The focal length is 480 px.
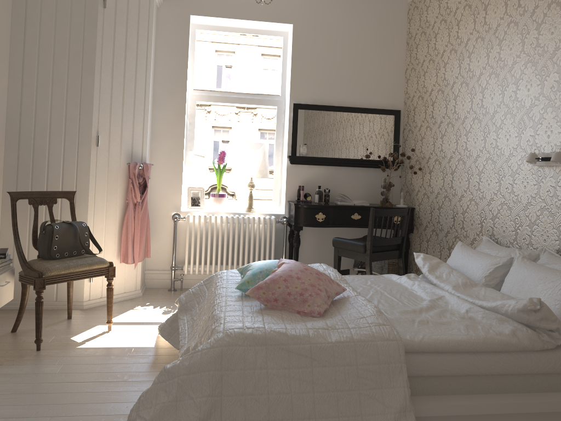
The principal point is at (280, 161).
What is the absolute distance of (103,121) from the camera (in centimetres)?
372

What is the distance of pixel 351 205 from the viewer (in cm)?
422

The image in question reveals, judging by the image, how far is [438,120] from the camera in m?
3.98

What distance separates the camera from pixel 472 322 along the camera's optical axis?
208cm

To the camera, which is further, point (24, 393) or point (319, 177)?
point (319, 177)

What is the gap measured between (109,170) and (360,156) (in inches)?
89.3

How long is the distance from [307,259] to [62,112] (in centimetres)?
246

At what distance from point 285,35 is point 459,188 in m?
2.28

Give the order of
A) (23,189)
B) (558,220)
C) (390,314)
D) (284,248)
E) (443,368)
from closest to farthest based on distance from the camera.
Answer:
(443,368) < (390,314) < (558,220) < (23,189) < (284,248)

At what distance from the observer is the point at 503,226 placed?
3038 millimetres

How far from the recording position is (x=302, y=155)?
14.8ft

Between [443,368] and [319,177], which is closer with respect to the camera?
[443,368]

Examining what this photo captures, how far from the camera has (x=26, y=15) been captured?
359cm

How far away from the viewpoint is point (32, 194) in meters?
3.24

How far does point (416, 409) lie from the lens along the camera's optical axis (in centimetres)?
175

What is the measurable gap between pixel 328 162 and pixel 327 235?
0.70 meters

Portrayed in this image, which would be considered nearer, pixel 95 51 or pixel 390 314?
pixel 390 314

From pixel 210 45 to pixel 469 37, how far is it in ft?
7.84

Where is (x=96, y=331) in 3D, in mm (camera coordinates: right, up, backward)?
(-1206, -1109, -3163)

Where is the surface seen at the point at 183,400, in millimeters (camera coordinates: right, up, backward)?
(-326, -801, -1621)

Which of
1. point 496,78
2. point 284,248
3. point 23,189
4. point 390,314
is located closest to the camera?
point 390,314

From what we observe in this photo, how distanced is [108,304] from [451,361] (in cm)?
223

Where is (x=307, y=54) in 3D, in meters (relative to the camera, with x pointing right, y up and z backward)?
(0.26, 1.01, -4.56)
